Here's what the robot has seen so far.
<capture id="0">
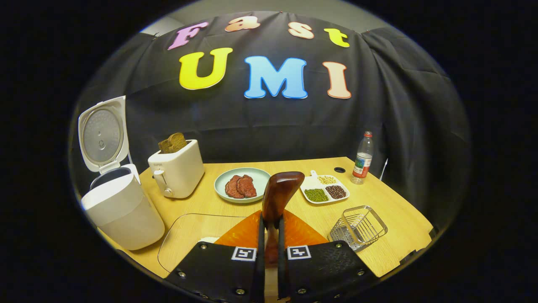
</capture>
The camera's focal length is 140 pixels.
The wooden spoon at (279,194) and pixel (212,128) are 70.6 centimeters apart.
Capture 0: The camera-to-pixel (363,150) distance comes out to 40.9 centimeters.
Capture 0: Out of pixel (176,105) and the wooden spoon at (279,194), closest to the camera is the wooden spoon at (279,194).
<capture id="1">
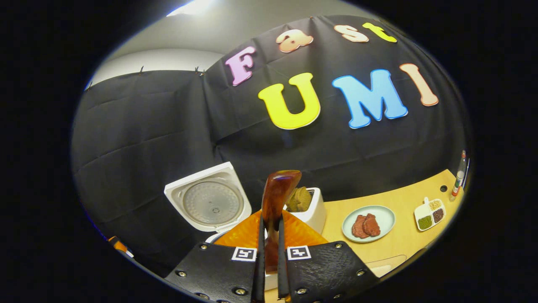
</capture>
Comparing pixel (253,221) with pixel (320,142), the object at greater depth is pixel (320,142).
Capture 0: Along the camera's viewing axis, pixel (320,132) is 75.9 centimeters out.
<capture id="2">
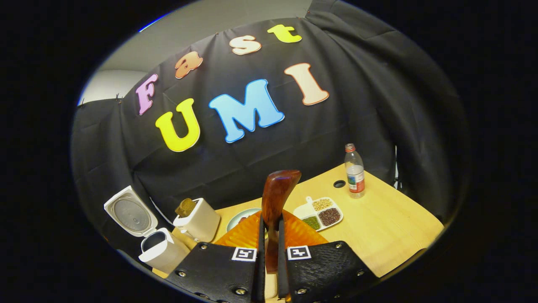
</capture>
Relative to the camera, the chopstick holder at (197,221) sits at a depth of 44.1 centimeters.
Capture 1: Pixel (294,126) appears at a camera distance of 70.8 centimeters.
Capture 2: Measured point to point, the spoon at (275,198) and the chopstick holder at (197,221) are 54.4 centimeters apart.
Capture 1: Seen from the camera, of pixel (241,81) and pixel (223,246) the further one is pixel (241,81).
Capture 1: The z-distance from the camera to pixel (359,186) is 60.0 centimeters.
